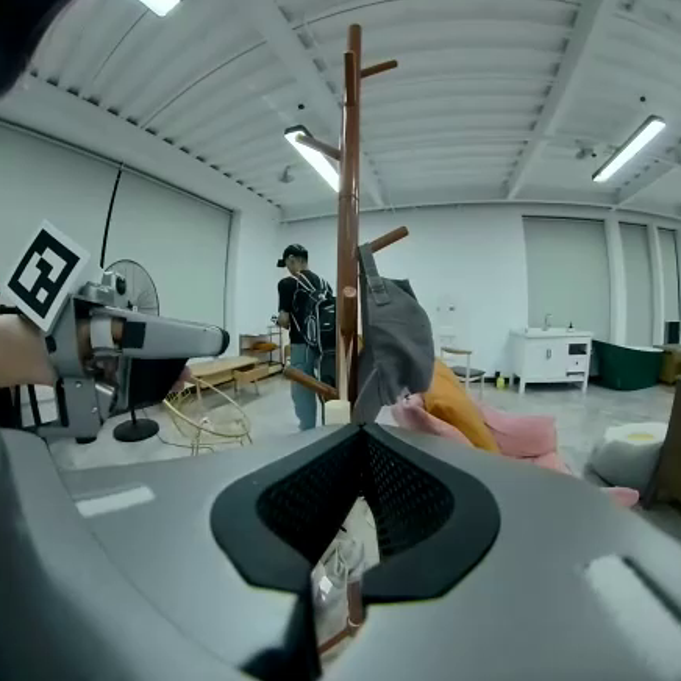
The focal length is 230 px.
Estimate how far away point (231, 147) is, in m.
2.167
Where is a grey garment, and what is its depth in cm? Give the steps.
Pixel: (399, 344)
Edges: (362, 334), (431, 336)
Size in the image = sqrt((431 - 362)^2 + (336 - 334)^2) = 69 px
Actual size ≈ 9.5 cm
Depth = focal length * actual size / size in the image = 230 * 9.5 / 69 = 31.7 cm
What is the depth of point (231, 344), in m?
3.127
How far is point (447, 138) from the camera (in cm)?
210.2
